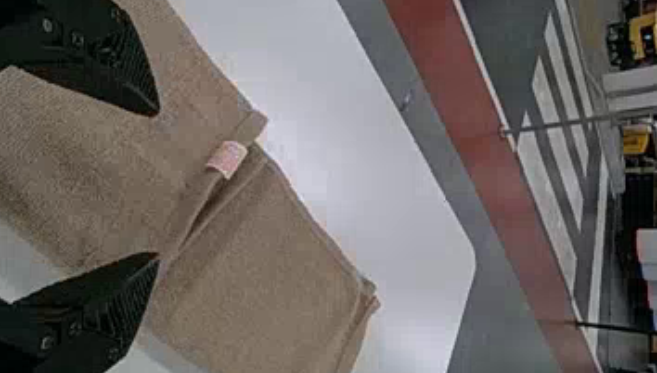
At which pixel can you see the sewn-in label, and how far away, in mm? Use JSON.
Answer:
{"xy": [227, 160], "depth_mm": 293}

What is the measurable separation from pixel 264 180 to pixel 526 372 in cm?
379.0

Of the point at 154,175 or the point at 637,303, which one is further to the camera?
the point at 637,303

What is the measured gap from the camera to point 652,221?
7193 mm

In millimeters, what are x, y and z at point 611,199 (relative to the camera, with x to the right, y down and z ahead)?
(4650, 213, 6862)

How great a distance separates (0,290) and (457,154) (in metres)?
2.65

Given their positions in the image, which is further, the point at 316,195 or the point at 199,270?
the point at 316,195

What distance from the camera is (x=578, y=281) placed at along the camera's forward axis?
4761 mm

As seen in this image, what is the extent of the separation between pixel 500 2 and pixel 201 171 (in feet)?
12.77

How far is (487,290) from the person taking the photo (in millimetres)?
2870

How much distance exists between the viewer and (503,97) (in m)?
3.36

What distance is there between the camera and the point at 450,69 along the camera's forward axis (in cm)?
265.9

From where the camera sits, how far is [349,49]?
0.46m

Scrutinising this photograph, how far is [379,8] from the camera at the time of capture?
81.41 inches

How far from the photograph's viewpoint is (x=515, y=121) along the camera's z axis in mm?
3522

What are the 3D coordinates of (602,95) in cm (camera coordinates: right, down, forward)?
(412.6, -137.9, 627.5)

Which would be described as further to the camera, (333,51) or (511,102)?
(511,102)

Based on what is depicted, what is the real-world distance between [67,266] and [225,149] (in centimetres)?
12.9
